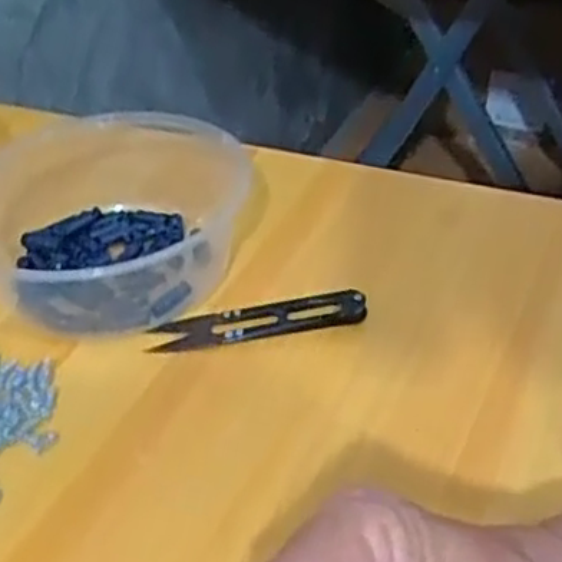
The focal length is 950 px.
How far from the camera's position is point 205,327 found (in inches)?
17.47

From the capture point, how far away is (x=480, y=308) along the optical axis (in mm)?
444

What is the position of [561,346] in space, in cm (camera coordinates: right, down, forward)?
(12.7, 3.0, 42.2)

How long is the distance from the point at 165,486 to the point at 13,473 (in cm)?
6.2

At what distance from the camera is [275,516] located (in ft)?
1.174

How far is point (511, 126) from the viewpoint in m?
1.344

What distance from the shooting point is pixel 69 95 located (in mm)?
830

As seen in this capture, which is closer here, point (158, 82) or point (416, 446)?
point (416, 446)

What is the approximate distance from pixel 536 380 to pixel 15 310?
24.4cm

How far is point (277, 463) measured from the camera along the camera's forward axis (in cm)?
37.6

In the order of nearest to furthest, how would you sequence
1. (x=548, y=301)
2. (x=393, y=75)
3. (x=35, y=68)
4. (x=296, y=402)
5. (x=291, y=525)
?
(x=291, y=525) < (x=296, y=402) < (x=548, y=301) < (x=35, y=68) < (x=393, y=75)

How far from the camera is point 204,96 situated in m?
0.999

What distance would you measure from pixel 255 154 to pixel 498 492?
257 millimetres

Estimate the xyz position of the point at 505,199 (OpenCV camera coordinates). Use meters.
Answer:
(0.122, -0.044, 0.505)

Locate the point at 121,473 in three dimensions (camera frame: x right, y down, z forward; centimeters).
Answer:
(-6.3, 7.6, 38.4)

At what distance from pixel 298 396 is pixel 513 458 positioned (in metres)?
0.093

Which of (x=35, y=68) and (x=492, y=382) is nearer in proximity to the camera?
(x=492, y=382)

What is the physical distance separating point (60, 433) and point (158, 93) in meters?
0.591

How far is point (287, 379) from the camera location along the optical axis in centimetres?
41.4

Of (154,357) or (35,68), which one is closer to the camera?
(154,357)

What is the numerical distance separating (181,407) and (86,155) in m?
0.194

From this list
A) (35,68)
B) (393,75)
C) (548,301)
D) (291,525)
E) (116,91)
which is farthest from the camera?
(393,75)

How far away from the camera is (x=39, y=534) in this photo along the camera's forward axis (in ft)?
1.193
